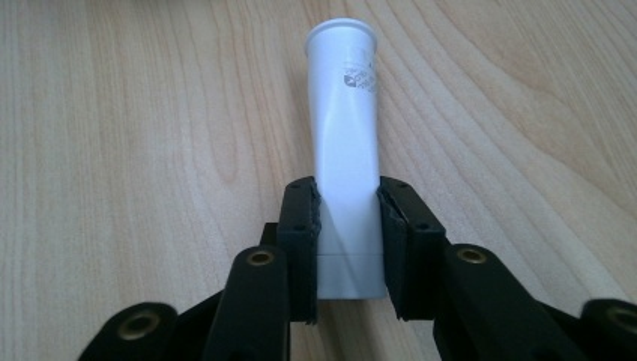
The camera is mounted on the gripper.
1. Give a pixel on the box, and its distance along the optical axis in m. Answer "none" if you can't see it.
none
2. Which is at a greater distance from the camera, the tube or point (564, 257)? Answer "none" if you can't see it.
point (564, 257)
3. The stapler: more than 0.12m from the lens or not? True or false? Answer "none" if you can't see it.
none
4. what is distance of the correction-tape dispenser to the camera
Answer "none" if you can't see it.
none
